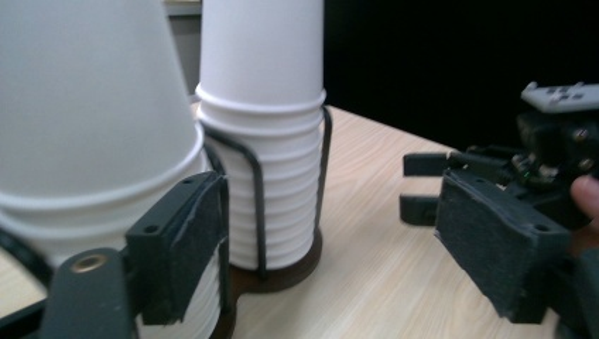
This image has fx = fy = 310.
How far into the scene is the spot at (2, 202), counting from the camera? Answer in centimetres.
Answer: Roughly 10.6 cm
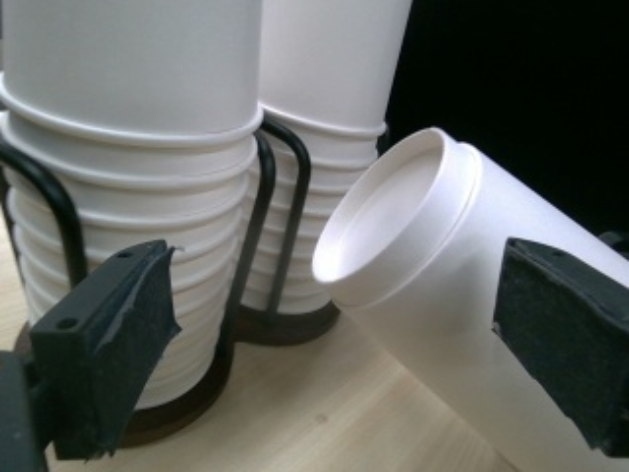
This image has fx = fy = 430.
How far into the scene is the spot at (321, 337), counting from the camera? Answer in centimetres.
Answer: Roughly 27.5 cm
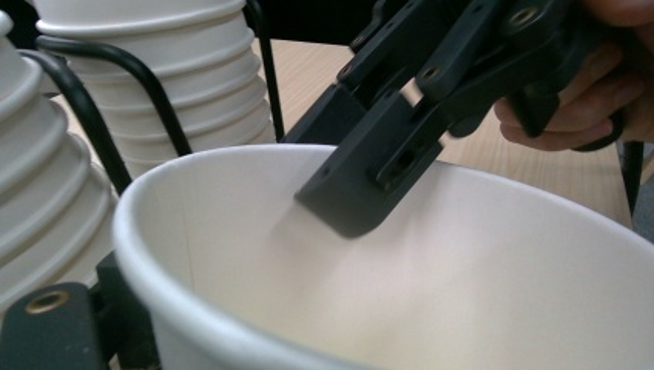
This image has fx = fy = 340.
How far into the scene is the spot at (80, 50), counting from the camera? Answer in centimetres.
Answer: Roughly 12.1 cm
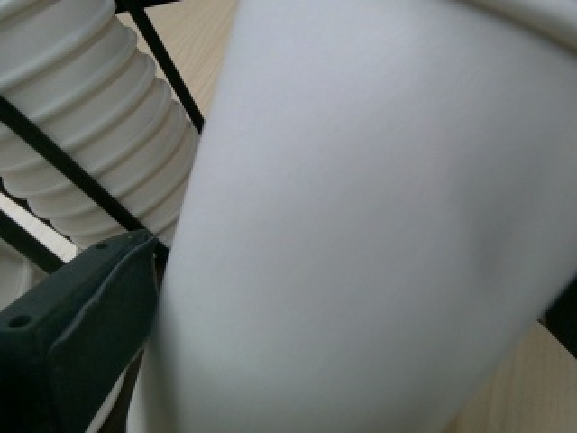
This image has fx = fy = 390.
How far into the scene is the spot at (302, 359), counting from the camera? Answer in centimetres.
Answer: Roughly 6.6 cm
